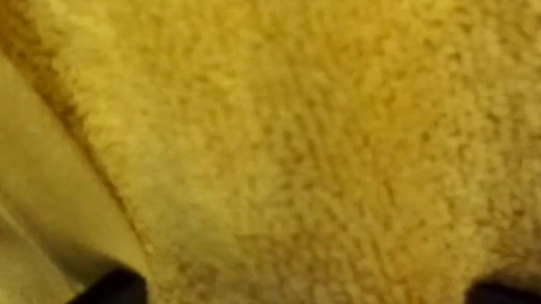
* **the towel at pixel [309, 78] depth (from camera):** 12 cm.
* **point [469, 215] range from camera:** 12 cm.
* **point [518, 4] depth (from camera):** 11 cm.
